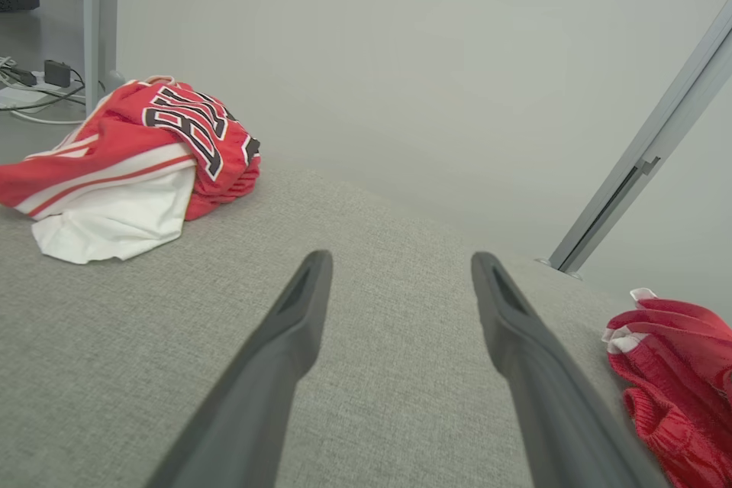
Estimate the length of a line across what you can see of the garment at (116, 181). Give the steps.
Physical span ≈ 15.6 cm
Edges: (32, 232), (229, 114)
Span in pixels = √((229 - 32)² + (232 - 114)²) = 230 px
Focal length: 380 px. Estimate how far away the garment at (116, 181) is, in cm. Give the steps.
Distance = focal length × physical span / span in pixels = 380 × 15.6 / 230 = 25.8 cm
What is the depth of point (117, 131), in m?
0.24
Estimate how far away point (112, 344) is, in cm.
18.7
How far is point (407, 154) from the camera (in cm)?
72.5
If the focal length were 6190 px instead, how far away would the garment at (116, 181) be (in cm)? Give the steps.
Distance = focal length × physical span / span in pixels = 6190 × 15.6 / 230 = 419.8 cm
